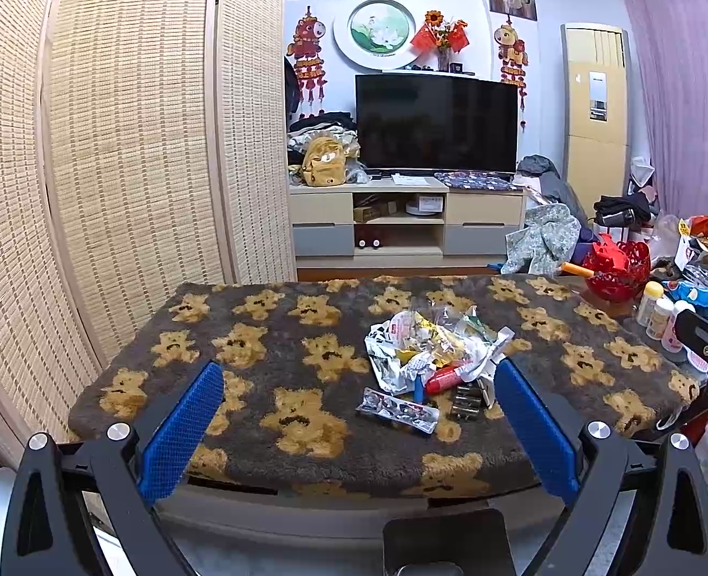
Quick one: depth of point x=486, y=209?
5.7 ft
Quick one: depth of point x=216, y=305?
2.4 ft
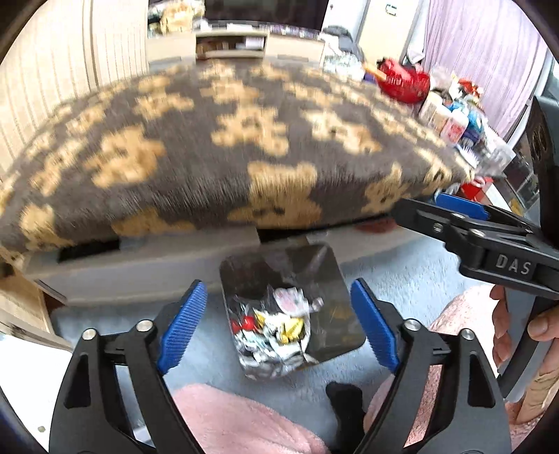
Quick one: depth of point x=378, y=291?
1.9 ft
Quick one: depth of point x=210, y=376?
1.3 ft
